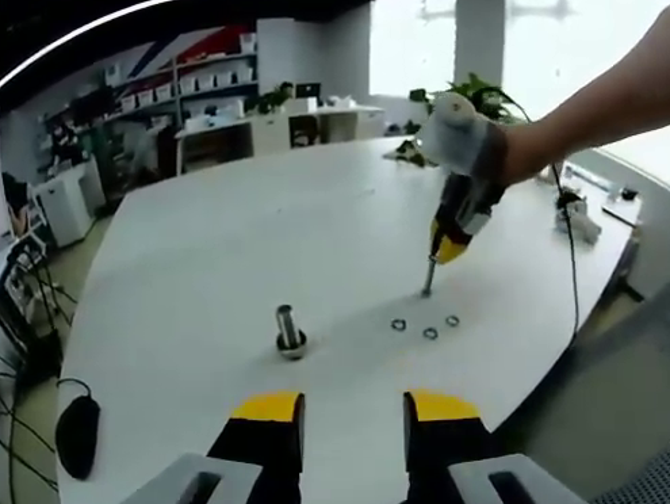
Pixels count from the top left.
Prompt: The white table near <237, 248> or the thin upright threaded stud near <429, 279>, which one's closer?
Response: The thin upright threaded stud.

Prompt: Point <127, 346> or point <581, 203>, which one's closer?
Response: Point <127, 346>.

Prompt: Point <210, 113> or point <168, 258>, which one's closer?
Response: Point <168, 258>.

